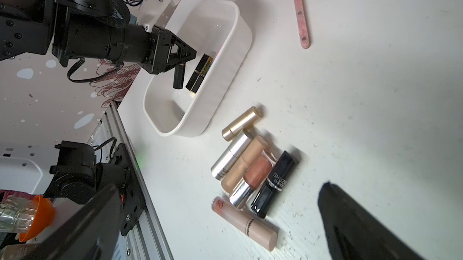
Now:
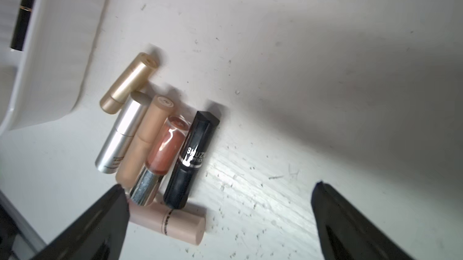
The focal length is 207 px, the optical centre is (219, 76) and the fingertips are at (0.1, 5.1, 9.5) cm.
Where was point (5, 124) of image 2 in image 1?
[175, 129]
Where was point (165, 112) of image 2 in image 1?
[263, 147]
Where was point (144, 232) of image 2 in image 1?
[232, 229]
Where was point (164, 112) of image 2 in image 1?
[262, 146]
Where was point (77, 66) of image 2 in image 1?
[212, 107]
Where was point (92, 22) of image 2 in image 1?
[226, 83]
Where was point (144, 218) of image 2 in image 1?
[233, 218]
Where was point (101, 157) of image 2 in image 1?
[214, 166]
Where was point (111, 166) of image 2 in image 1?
[220, 175]
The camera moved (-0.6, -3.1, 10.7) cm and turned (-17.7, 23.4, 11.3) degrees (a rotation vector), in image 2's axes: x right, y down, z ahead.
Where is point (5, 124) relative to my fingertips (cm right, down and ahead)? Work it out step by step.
Match in image 1: (175, 129)
Lens distortion: small
Corrected for the turn = (175, 129) rotated by (17.7, -23.4, -11.3) degrees = (83, 85)
Parallax in x = 83 − 5 = 78 px
Pixels from centre = 83 − 219 = -136 px
Depth = (focal length × move right − pixels from centre × move ahead) / parallax = (207 × (-0.6) − (-136) × 10.7) / 78 = (-124.2 − (-1455.2)) / 78 = 1331 / 78 = 17.1 cm
Right of the camera ≈ -17.8 cm
Down from the camera ≈ 3.7 cm
From the fingertips = (right, down, depth) − fingertips = (-17.8, 3.7, 17.1) − (0.1, 5.1, 9.5) = (-17.9, -1.4, 7.6) cm
Would the fingertips close on that exact spot? no
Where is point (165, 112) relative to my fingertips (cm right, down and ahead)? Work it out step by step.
Match in image 1: (263, 147)
Lens distortion: small, but non-square pixels can throw off triangulation
Estimated depth ≈ 17.6 cm
Right of the camera ≈ -4.6 cm
Down from the camera ≈ 2.9 cm
From the fingertips = (right, down, depth) − fingertips = (-4.6, 2.9, 17.6) − (0.1, 5.1, 9.5) = (-4.7, -2.2, 8.1) cm
Would the fingertips close on that exact spot? no
